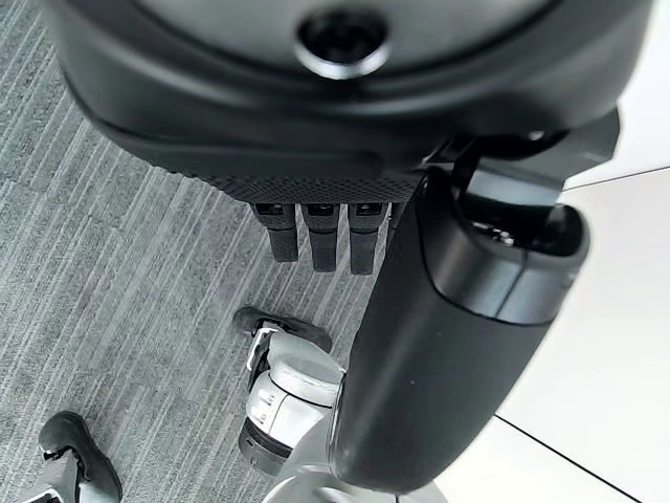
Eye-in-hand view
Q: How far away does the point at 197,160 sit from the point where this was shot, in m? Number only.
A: 0.063
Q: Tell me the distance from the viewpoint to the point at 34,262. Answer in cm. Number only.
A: 50.1
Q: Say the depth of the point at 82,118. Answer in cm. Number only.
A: 49.1
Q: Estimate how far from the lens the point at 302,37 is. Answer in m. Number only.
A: 0.043
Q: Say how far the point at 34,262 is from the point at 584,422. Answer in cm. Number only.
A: 81.5
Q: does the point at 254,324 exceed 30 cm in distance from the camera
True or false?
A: True
